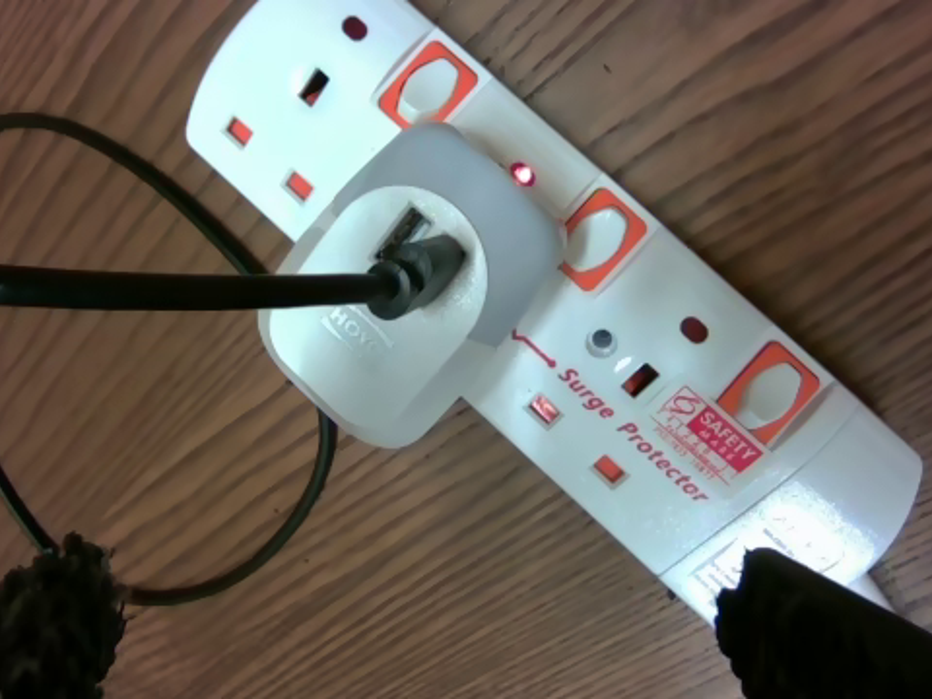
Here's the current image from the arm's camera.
(1) which direction does the orange-framed switch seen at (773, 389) have to move sideways to be centered in the pic?
Solution: left
(2) Would you say the orange-framed switch is narrower than 1 cm?
Solution: nope
